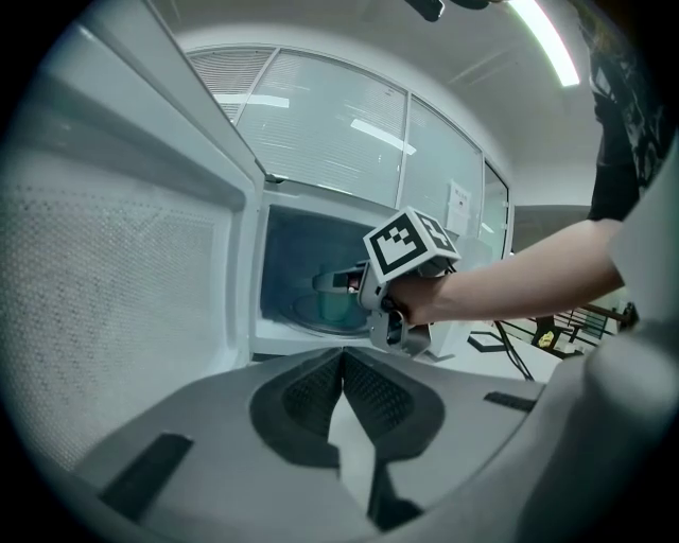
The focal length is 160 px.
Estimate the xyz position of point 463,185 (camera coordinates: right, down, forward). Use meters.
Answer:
(1.115, -0.786, 1.149)

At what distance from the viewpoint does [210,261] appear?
10.3 centimetres

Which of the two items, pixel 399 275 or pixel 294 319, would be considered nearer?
pixel 399 275

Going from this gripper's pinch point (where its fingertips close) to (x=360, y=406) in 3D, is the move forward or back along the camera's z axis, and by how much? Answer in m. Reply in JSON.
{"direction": "back", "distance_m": 0.029}

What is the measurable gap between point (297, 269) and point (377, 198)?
2.455 feet

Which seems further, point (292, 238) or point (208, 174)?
point (292, 238)

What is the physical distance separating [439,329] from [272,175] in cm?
36.6

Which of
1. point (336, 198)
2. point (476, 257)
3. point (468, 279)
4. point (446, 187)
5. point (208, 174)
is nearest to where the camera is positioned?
point (208, 174)

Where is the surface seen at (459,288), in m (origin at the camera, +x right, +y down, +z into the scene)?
(0.119, 0.018, 0.138)

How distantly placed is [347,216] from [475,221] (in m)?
1.753

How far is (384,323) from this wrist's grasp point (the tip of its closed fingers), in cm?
8.5

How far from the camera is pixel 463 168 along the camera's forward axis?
1123 millimetres

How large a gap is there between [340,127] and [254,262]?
1057 mm

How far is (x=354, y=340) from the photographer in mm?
245

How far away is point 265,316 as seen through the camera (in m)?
0.257

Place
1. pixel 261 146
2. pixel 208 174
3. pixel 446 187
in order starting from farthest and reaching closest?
pixel 446 187
pixel 261 146
pixel 208 174

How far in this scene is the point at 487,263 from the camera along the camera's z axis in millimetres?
256

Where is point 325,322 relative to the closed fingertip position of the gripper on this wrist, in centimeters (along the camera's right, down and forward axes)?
(-3.6, 3.9, 16.4)

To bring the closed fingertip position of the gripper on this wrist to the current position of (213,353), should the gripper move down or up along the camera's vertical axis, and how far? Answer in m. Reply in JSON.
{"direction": "down", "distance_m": 0.022}

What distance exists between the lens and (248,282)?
0.168 meters

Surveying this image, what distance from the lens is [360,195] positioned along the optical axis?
89.9 centimetres

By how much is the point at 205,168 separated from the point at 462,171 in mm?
1811

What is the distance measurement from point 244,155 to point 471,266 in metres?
0.354

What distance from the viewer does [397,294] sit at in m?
0.172

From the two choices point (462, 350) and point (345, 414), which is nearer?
point (345, 414)

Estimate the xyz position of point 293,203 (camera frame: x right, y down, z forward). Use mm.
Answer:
(-58, -83, 182)

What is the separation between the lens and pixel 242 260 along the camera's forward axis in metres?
0.144
